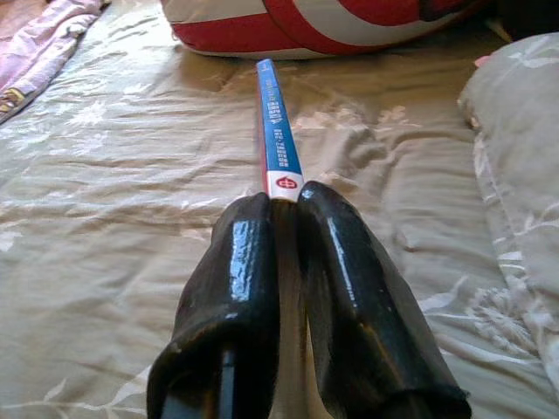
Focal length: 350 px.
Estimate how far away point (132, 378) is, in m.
0.31
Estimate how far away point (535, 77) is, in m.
0.38
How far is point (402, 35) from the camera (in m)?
0.60
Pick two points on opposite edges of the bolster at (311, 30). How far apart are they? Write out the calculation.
Actual size ≈ 51.2 cm
Opposite edges: (172, 30), (436, 30)
Size in the image = 436 - 172 = 264 px
